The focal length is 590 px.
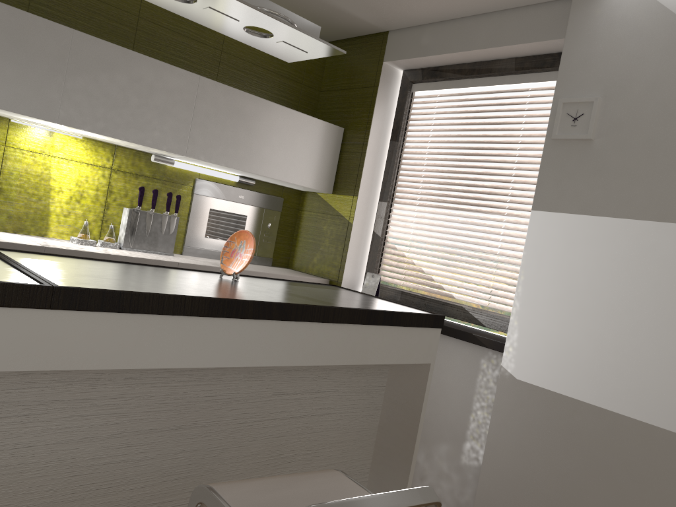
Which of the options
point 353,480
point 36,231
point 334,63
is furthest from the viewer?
point 334,63

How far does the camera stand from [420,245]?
350 cm

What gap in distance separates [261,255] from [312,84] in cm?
122

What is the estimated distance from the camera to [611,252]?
2.38 meters

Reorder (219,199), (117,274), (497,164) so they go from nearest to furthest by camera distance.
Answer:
(117,274), (219,199), (497,164)

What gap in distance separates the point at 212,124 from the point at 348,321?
5.49 feet

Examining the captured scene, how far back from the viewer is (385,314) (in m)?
2.08

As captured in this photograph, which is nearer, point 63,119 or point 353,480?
point 353,480

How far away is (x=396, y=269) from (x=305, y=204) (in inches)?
32.2

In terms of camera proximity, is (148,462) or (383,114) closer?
(148,462)

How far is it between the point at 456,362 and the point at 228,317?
167cm

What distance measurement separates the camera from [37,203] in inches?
116

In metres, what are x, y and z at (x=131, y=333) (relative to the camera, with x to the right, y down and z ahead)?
(-0.51, 0.20, 1.46)

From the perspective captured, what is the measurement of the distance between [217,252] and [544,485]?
2241 mm

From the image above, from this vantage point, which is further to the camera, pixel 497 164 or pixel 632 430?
pixel 497 164

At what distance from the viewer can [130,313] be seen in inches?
56.8

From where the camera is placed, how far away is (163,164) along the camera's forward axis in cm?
327

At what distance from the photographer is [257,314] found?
170 centimetres

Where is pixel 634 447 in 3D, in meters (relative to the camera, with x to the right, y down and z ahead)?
(1.13, 0.74, 2.23)

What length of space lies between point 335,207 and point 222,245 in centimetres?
76

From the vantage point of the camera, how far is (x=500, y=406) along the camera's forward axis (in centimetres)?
266

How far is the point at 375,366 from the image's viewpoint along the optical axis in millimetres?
2396

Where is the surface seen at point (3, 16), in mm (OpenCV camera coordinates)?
(-1396, -988, 2445)
